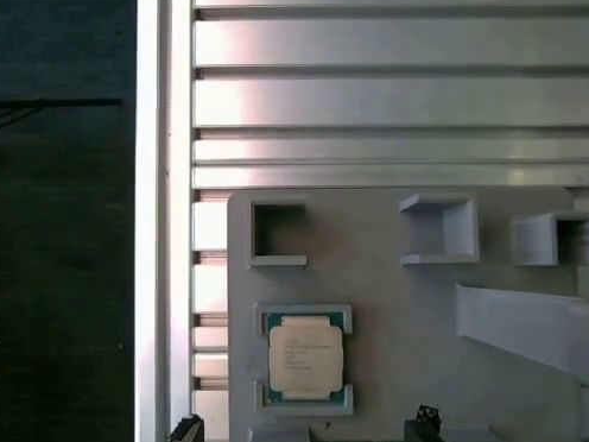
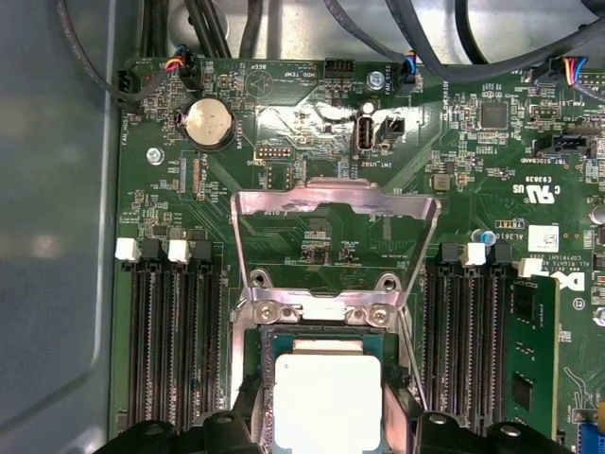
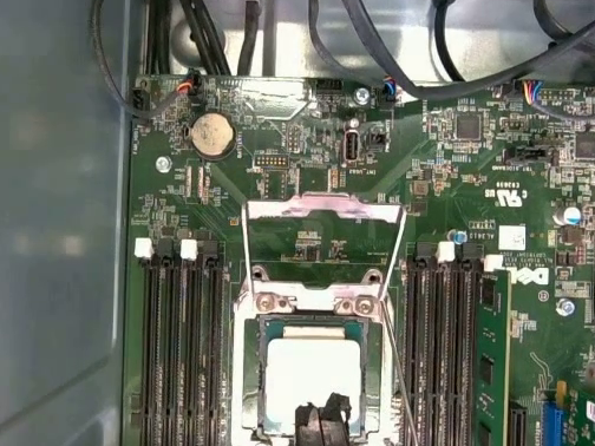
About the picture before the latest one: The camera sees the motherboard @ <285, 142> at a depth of 16.3 cm.
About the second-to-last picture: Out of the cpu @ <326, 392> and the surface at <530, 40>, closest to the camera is the cpu @ <326, 392>.
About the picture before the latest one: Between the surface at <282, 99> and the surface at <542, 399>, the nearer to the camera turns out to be the surface at <542, 399>.
